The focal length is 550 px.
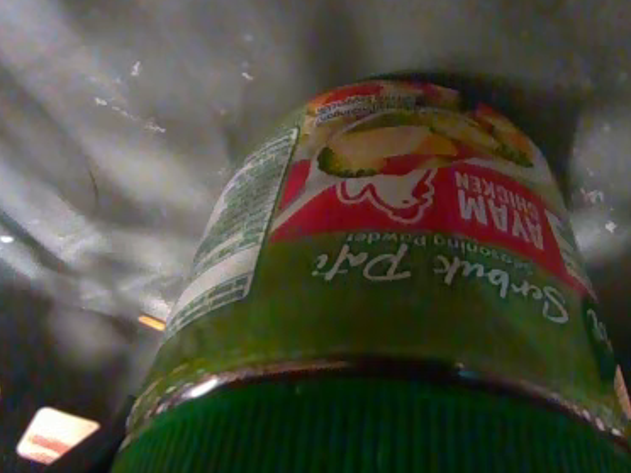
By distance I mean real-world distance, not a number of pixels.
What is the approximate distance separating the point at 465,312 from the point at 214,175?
7.0 cm

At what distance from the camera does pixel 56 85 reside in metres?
0.107

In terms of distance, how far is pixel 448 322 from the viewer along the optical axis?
0.193 ft

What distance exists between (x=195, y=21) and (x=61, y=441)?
11.5cm

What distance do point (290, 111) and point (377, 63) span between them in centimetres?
1.9

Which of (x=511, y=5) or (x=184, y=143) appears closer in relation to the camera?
(x=511, y=5)

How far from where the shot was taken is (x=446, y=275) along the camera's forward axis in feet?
0.206

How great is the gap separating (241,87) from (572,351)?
0.071 metres

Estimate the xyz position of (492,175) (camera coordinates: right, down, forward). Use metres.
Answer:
(0.026, -0.009, 0.077)

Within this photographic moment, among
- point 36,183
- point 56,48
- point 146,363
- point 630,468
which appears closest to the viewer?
point 630,468

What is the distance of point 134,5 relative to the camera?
9.4 cm

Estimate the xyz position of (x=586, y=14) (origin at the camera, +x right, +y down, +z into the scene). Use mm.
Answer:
(43, -35, 81)

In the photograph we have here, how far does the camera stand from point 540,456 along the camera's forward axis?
0.053 m

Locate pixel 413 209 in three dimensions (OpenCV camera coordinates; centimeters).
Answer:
(1.3, -0.3, 6.9)

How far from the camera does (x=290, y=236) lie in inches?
2.82

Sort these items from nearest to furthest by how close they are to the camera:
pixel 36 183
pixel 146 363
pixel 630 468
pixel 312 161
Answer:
1. pixel 630 468
2. pixel 312 161
3. pixel 36 183
4. pixel 146 363

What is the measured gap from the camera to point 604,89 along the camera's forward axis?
0.089 meters

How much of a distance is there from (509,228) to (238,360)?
3.8 centimetres

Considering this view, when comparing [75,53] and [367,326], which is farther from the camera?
[75,53]

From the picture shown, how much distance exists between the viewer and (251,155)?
0.104 m

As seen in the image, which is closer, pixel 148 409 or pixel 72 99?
pixel 148 409

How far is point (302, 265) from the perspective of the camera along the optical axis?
67 mm
